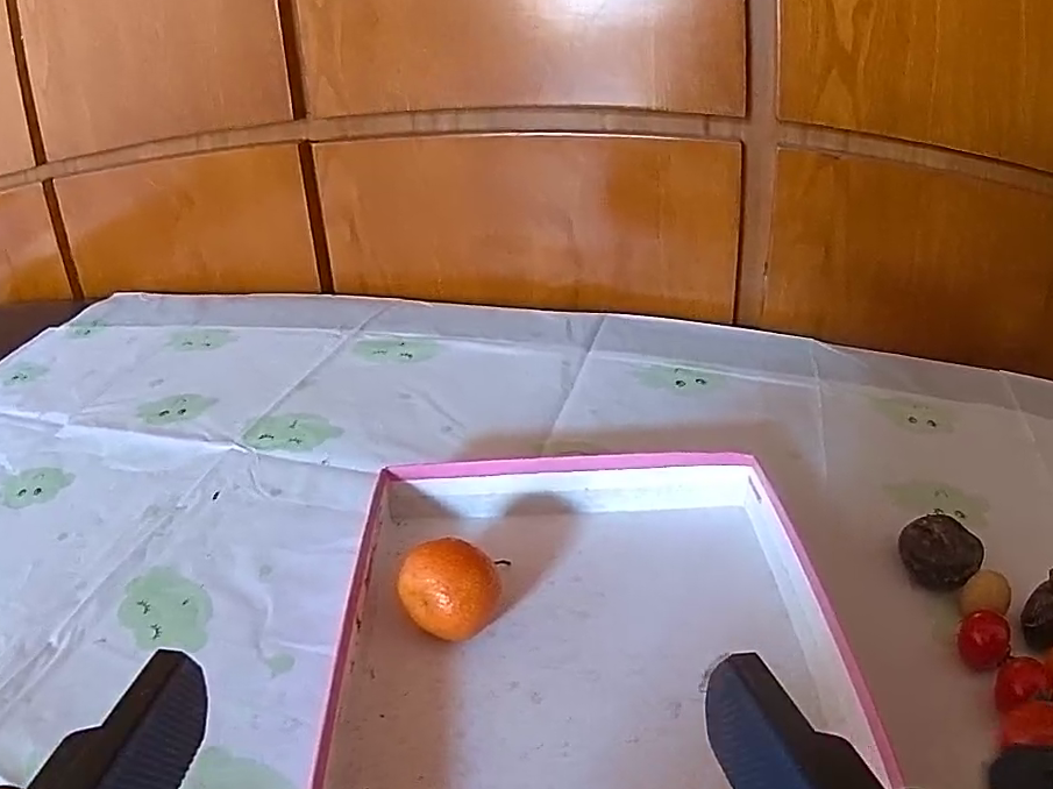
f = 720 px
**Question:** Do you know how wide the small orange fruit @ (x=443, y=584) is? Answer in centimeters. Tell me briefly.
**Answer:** 4.1 cm, roughly.

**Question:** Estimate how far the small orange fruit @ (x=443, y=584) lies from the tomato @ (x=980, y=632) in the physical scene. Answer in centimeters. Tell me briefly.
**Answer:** Around 23.5 cm.

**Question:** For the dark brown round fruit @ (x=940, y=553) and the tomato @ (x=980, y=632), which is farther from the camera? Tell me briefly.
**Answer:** The dark brown round fruit.

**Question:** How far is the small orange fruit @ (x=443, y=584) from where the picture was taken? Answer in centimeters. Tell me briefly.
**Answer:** I'd say 27.1 cm.

